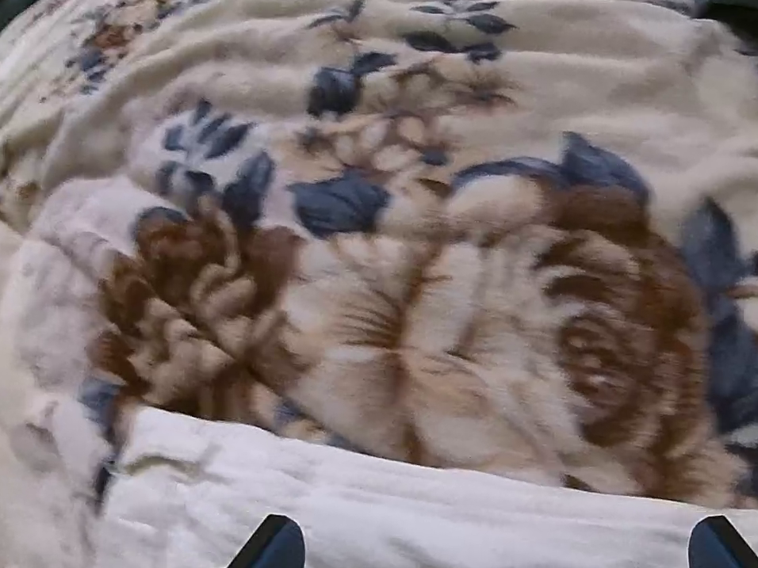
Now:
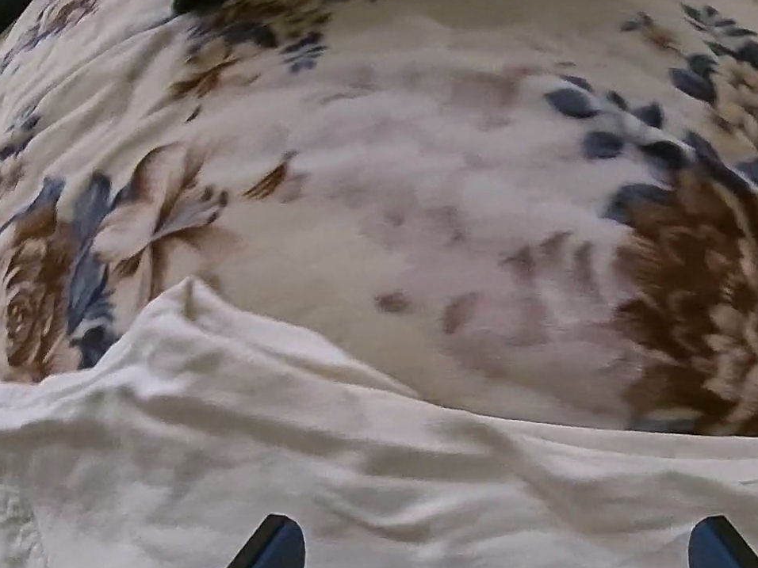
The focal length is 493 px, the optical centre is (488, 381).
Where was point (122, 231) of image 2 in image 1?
out of view
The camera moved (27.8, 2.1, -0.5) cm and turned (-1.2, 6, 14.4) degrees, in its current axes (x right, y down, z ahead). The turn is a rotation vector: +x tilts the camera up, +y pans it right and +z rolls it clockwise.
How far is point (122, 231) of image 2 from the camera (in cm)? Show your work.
In image 1: out of view, so can't triangulate
Depth ~ 18.9 cm
